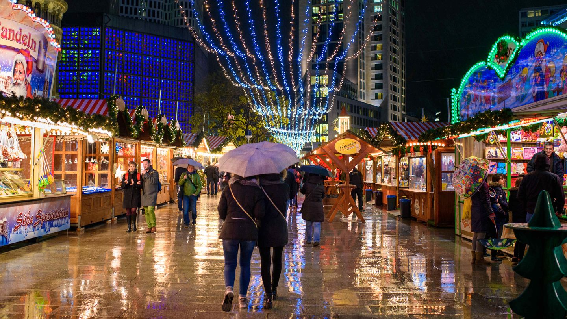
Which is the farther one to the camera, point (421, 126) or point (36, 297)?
point (421, 126)

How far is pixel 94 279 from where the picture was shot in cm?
613

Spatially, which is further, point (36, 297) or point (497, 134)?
point (497, 134)

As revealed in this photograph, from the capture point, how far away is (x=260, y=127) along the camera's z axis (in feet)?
129

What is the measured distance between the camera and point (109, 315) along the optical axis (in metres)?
4.60

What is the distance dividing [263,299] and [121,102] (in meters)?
9.31

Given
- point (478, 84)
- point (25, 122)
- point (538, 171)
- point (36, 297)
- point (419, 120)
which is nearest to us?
point (36, 297)

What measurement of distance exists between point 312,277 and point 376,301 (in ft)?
4.34

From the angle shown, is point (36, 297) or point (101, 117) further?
point (101, 117)

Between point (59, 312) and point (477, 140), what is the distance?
8.16 meters

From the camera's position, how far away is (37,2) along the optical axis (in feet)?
110

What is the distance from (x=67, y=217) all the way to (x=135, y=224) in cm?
148

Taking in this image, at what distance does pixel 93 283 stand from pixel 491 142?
8047mm

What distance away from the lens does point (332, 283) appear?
6047 millimetres

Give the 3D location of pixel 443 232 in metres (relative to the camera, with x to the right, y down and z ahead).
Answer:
(3.80, 1.73, 11.13)

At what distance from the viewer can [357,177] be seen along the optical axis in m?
15.9

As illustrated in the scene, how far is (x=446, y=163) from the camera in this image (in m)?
12.1

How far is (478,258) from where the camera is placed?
24.3 feet

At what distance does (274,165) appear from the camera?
482cm

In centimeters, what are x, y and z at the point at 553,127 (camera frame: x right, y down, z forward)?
(514, -60, 893)

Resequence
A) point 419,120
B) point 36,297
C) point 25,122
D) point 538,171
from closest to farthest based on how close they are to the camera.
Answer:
point 36,297
point 538,171
point 25,122
point 419,120

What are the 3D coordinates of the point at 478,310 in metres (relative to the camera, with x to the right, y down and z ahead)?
(2.02, 1.57, 4.86)

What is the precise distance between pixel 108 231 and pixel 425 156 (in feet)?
27.9
